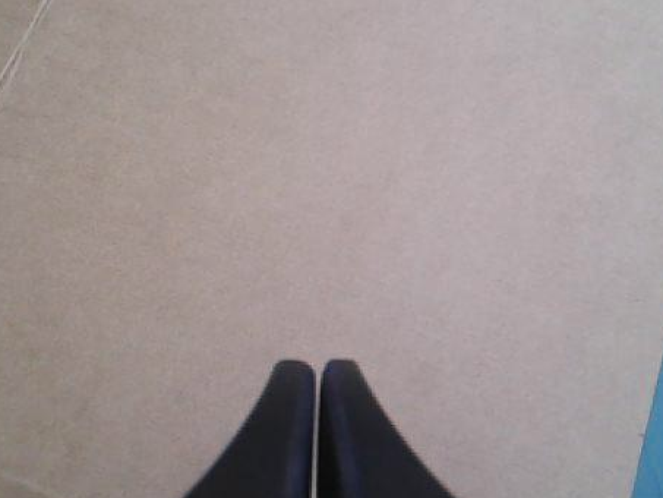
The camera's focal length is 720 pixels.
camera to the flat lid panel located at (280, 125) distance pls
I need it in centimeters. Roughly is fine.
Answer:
around 29 centimeters
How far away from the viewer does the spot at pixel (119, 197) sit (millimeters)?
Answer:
around 285 millimeters
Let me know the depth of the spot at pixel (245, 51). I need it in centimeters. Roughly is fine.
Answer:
around 30 centimeters
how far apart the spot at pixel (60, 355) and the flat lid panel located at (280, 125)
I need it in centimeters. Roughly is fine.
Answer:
around 12 centimeters
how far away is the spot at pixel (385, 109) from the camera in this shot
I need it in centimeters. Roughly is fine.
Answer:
around 29 centimeters
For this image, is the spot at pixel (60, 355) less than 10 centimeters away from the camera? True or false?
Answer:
false
